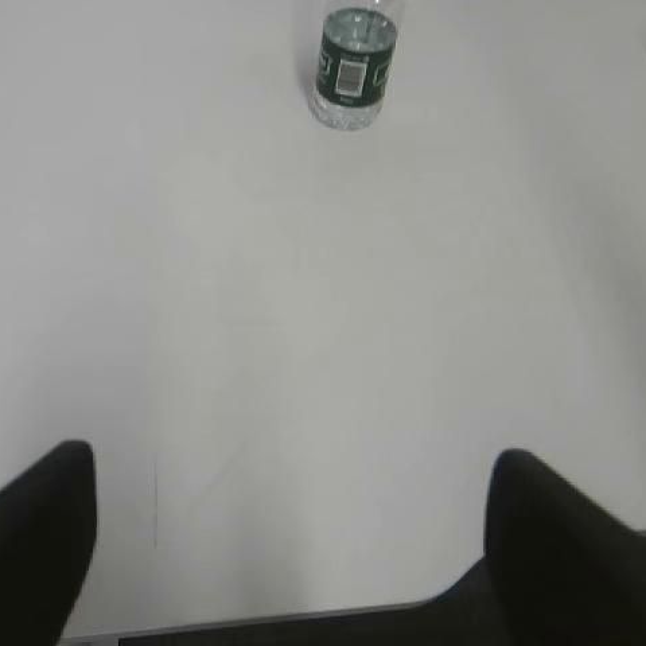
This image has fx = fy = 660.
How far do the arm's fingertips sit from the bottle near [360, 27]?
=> 44.9 cm
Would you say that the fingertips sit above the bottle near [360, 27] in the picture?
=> no
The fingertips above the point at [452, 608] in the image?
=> yes
